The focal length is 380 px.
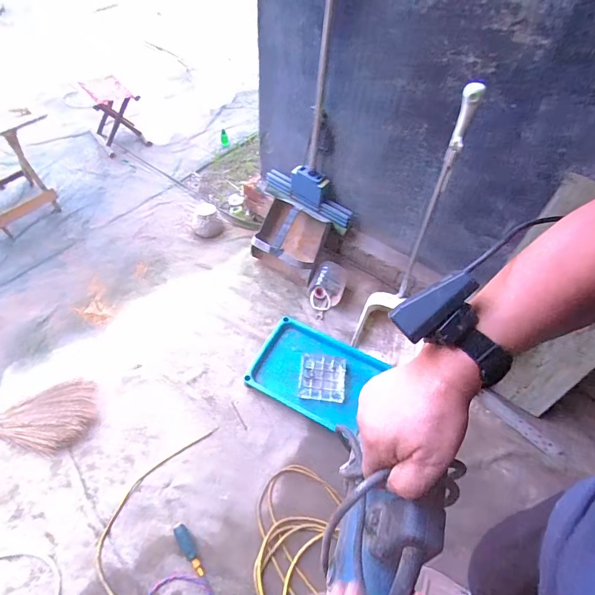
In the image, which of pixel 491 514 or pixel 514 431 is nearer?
pixel 491 514

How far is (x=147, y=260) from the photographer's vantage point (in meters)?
1.677

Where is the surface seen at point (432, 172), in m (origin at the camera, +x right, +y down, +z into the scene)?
(0.397, -0.368, 1.127)

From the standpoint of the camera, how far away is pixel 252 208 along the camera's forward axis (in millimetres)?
1642

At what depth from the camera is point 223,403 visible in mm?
1189

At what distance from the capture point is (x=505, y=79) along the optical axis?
83.3cm

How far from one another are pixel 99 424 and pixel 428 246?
1.145 m

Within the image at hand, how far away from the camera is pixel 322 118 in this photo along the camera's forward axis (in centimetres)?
118.8

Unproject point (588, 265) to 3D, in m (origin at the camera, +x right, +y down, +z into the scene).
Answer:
(0.218, -0.024, 0.287)

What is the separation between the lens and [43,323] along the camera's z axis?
143.5cm

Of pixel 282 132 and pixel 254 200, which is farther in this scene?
pixel 254 200

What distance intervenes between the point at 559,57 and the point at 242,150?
5.476 feet

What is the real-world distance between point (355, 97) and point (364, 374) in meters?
0.838

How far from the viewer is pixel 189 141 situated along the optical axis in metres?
2.207

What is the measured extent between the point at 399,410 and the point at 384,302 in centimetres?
107.4

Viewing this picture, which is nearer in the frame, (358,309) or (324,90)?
(324,90)

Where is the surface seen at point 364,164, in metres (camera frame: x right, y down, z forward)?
(0.212, -0.420, 1.214)

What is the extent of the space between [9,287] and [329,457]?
1406 mm

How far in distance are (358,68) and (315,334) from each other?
808 mm

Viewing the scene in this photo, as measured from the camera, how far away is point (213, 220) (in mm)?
1715

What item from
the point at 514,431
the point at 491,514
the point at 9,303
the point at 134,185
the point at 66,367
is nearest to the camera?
the point at 491,514

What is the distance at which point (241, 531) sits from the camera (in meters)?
1.006

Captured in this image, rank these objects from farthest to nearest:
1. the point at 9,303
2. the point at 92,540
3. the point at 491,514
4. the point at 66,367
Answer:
the point at 9,303 > the point at 66,367 > the point at 491,514 > the point at 92,540
